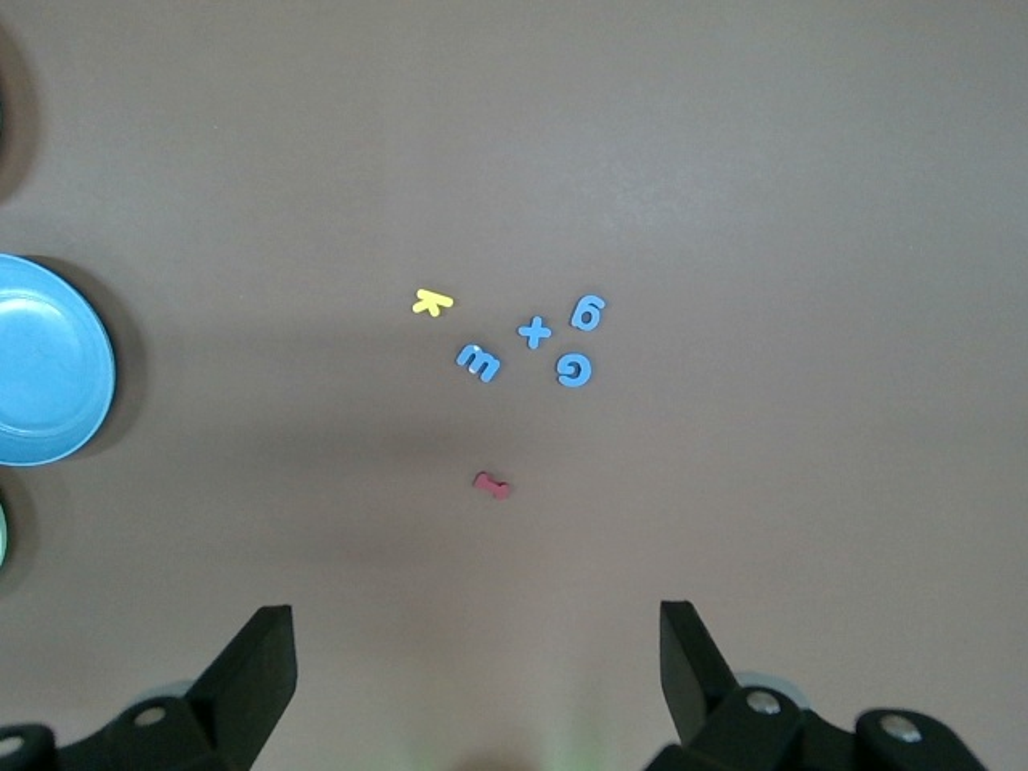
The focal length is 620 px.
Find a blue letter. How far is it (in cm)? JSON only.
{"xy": [479, 362], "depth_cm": 57.9}
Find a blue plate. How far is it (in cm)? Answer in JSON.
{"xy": [55, 346], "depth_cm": 57.9}
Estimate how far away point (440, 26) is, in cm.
52.0
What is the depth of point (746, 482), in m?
0.605
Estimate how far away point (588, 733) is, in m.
0.670
